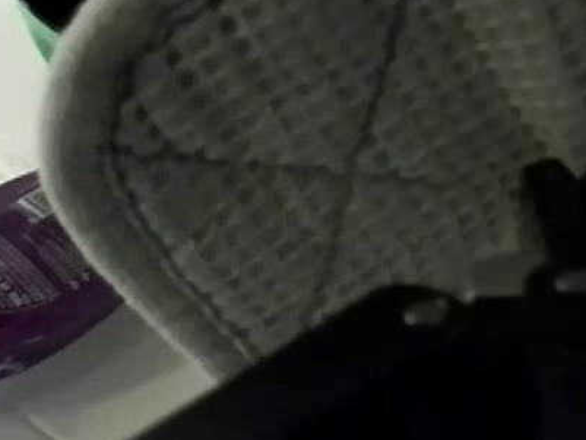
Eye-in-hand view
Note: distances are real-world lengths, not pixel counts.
> So how far is the point at 395,132 from the point at 541,347? A rough figure will do.
Roughly 0.05 meters.
> Compute the depth difference, the point at 395,132 minus the point at 541,347. A rough figure will do.
Roughly 0.04 meters.
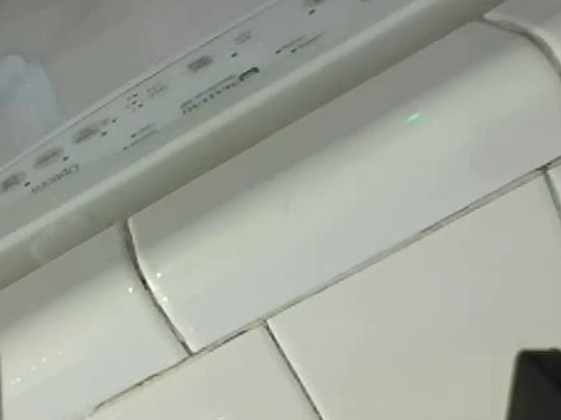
> So how far is the point at 107,76 from the point at 281,396? A rough figure will do.
Roughly 0.24 meters.
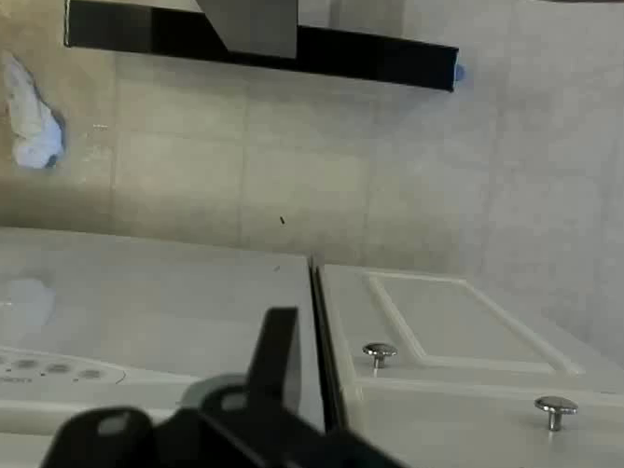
> So how far is the point at 64,314 from the point at 370,337? A rough figure will do.
Roughly 0.27 meters.
